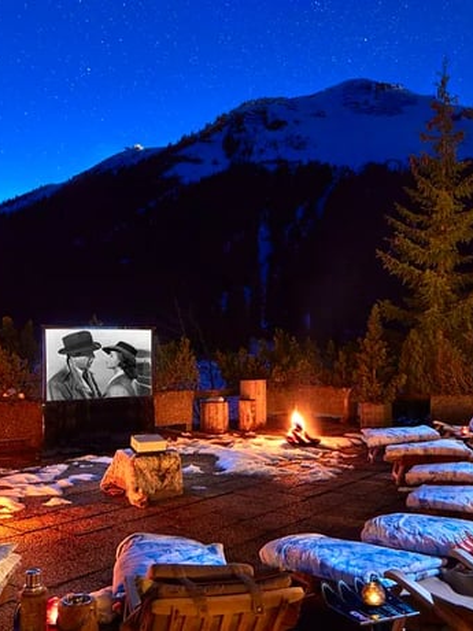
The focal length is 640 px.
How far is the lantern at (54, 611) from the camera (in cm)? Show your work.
Edge pixels: (53, 596), (49, 630)
Real size: about 16.9 cm
Apparent size = sqrt((53 - 49)^2 + (630 - 596)^2) = 34 px
Distance from the camera = focal length * real size / apparent size = 640 * 16.9 / 34 = 318.1 cm
